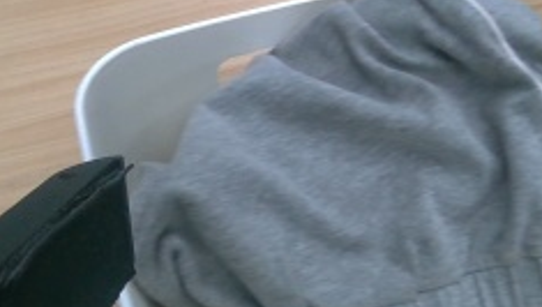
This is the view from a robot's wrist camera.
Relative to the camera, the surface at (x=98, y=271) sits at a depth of 8.3 centimetres.
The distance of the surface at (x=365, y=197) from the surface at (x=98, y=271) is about 12.5 centimetres.
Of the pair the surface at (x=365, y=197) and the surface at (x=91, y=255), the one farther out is the surface at (x=365, y=197).
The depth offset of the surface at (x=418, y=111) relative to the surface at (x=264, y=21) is -3.5 centimetres.
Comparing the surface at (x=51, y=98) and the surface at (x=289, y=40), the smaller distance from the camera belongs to the surface at (x=289, y=40).
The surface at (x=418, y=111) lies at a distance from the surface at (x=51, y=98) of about 22.9 centimetres.
